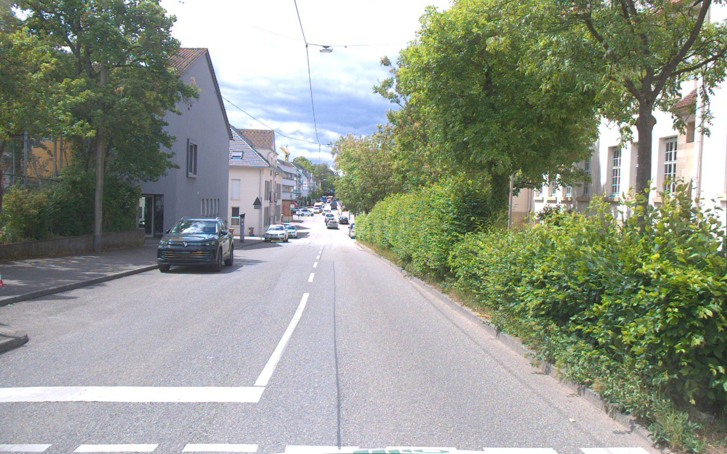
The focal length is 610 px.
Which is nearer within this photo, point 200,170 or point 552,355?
point 552,355

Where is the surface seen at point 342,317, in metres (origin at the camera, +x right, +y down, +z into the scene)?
(-0.45, 1.48, 10.14)

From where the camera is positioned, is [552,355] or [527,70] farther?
[527,70]

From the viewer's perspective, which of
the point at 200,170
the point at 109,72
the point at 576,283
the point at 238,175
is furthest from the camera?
the point at 238,175

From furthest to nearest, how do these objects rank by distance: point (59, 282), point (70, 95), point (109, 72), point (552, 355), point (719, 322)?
point (109, 72) → point (70, 95) → point (59, 282) → point (552, 355) → point (719, 322)

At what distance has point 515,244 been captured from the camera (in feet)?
29.9

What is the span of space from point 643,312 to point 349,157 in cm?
4550

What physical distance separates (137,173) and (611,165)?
2388 cm

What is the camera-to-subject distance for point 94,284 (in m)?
14.4

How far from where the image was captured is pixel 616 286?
525cm

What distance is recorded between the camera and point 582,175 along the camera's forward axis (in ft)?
92.9

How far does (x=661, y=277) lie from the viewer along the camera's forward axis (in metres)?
4.53

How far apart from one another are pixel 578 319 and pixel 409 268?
12397mm

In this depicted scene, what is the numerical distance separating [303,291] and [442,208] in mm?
3736

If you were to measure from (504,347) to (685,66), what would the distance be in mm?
4144

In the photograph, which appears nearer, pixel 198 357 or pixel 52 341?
pixel 198 357

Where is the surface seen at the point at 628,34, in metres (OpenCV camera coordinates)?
(2.40, -1.67, 5.65)

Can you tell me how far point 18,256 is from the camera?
1881 cm

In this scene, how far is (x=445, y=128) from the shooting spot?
12985 mm

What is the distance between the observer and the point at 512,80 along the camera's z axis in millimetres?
11599

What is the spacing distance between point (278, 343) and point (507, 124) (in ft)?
22.7

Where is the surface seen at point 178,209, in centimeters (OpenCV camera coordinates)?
(-1180, -84, 3774)

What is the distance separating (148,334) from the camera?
8.22m
